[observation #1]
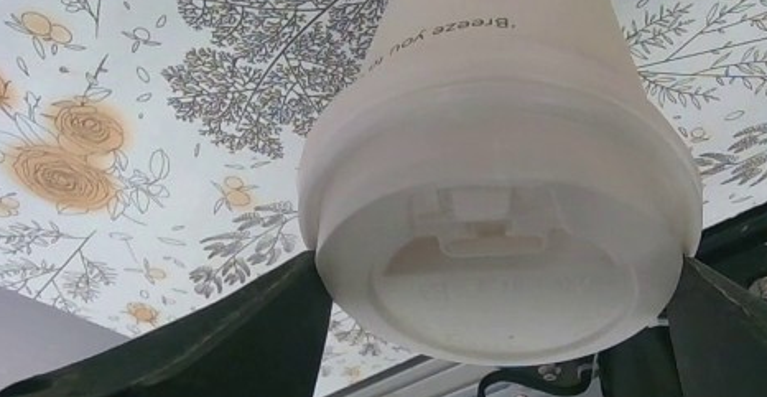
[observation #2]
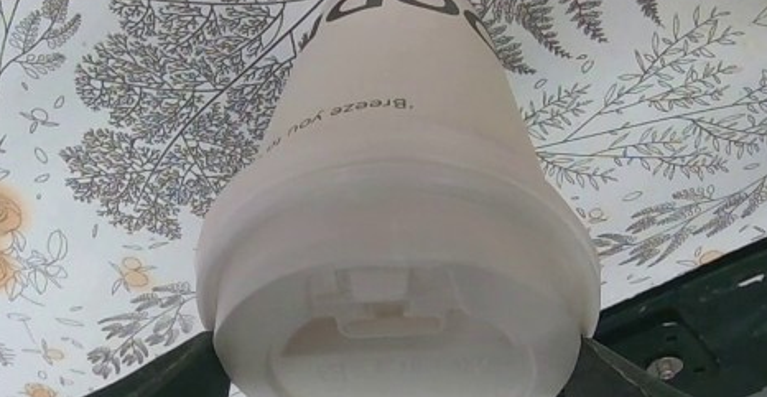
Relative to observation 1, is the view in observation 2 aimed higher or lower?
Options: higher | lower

higher

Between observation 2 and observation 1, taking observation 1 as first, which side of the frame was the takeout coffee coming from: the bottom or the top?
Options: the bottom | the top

the top

